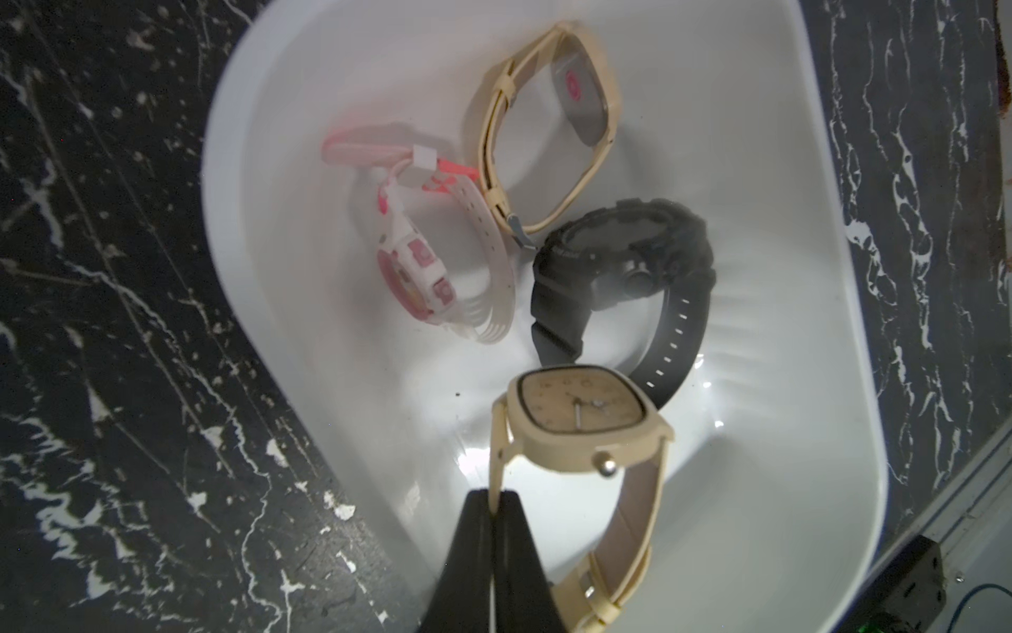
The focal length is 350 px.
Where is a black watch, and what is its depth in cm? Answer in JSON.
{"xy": [634, 249], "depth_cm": 11.9}
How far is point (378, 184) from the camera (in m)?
0.12
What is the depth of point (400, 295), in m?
0.13
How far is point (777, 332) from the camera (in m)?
0.16
